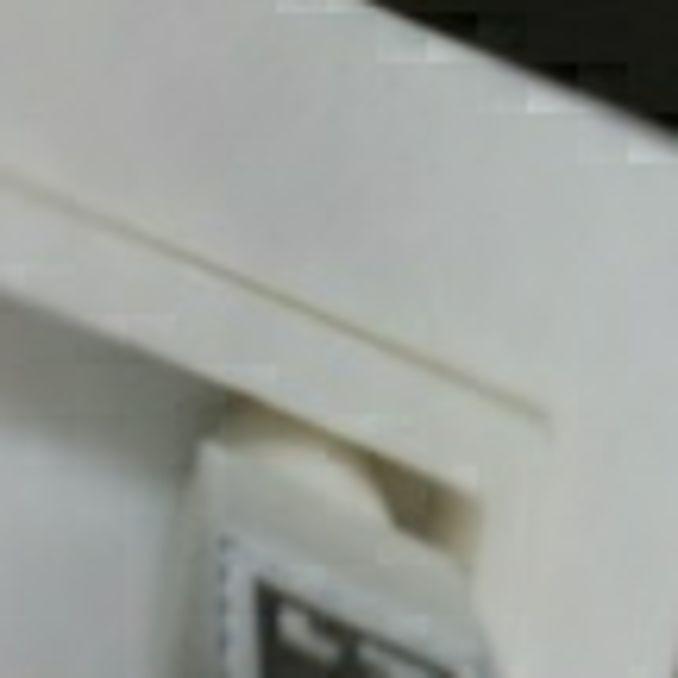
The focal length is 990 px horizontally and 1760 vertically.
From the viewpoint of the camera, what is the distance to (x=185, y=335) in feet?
0.372

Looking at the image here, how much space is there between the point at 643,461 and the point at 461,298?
25mm

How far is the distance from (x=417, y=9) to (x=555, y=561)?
0.049 metres

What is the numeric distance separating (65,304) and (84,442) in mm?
29

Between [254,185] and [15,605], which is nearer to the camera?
[254,185]

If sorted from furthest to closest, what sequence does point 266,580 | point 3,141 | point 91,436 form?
point 91,436 > point 3,141 > point 266,580

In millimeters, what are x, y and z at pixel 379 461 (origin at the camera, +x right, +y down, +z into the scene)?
(5, 8, 121)

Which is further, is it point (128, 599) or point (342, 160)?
point (128, 599)

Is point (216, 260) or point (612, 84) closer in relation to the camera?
point (216, 260)

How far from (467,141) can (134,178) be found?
3.8 centimetres

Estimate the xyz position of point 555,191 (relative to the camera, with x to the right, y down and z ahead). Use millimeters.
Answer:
(25, -10, 116)

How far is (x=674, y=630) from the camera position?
122 millimetres

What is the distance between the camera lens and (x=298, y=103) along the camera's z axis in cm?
11.2

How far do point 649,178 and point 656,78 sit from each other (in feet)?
0.102

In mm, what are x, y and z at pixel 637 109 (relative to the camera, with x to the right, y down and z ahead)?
(44, -19, 145)

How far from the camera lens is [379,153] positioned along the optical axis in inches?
4.48

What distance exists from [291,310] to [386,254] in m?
0.012

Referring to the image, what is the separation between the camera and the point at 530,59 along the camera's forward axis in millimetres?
143

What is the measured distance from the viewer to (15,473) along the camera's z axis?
0.138m

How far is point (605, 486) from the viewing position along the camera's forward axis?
0.120 metres

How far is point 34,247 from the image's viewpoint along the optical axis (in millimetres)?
111

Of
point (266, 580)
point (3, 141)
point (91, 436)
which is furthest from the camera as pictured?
point (91, 436)

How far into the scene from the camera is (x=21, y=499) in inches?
5.45
